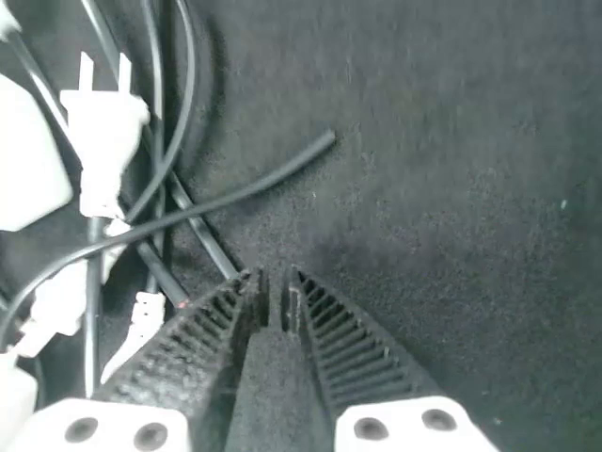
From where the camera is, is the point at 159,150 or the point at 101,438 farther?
the point at 159,150

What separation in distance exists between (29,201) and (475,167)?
145 millimetres

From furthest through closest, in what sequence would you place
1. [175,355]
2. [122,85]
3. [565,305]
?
[122,85] > [565,305] > [175,355]

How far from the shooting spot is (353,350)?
0.09m

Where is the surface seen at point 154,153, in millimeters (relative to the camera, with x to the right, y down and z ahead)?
(-50, -24, 152)

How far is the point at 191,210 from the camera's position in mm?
142

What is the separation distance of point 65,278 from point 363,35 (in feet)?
0.41

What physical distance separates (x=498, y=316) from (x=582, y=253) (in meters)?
0.03

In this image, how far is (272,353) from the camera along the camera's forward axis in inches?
5.55

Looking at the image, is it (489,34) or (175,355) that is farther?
(489,34)

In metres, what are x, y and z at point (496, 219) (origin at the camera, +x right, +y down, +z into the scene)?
(0.063, 0.000, 0.134)

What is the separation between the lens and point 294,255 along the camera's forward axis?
0.467ft

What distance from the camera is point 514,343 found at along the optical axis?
13.0 centimetres

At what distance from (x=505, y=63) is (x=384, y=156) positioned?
0.05 m

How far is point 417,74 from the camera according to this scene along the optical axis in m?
0.14

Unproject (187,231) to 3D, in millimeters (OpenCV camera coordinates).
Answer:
(-38, 4, 149)

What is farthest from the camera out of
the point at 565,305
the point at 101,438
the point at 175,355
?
the point at 565,305

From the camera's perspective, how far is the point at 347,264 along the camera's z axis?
13.9 centimetres

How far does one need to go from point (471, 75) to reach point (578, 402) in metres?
0.10

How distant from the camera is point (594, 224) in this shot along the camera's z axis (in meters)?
0.13

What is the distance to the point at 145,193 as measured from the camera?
0.15 metres

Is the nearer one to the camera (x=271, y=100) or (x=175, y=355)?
(x=175, y=355)

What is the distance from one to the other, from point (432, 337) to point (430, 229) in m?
0.03
